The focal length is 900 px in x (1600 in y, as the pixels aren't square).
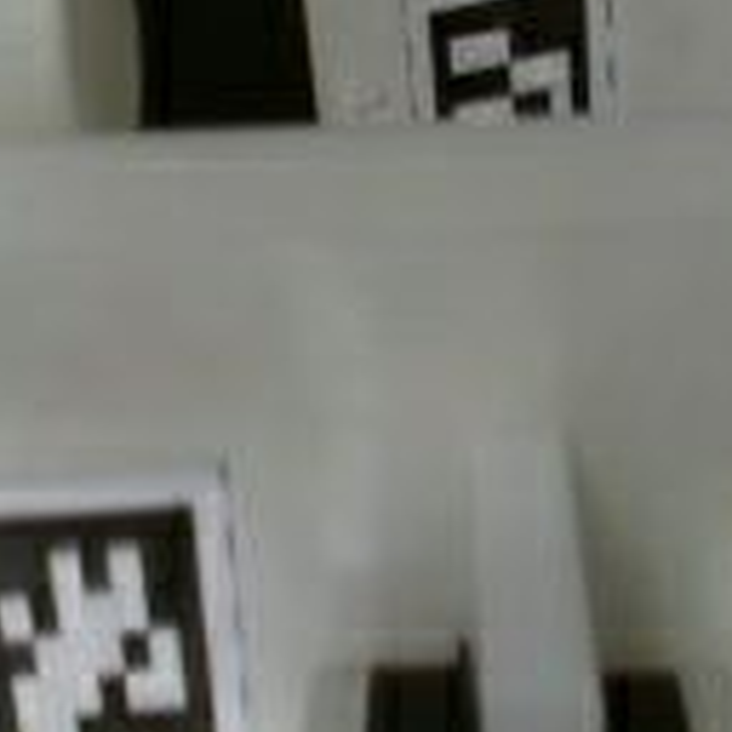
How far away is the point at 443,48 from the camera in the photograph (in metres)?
0.11

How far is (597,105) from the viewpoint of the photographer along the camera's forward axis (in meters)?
0.11

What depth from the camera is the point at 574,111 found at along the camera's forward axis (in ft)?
0.38

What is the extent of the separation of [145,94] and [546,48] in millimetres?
57

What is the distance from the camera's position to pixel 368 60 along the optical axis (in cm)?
11.5

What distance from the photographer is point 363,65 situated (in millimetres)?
115

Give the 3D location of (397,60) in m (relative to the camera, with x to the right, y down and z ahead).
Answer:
(0.004, -0.022, 0.115)

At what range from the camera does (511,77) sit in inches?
4.49

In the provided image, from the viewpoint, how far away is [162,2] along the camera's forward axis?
0.13 meters

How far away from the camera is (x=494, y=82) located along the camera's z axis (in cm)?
11.4

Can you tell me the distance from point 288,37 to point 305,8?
0.50 inches

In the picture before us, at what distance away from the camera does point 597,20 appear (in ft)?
0.36

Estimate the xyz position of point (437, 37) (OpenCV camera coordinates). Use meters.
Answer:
(0.009, -0.024, 0.114)

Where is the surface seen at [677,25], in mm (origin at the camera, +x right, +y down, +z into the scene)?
(39, -24, 110)
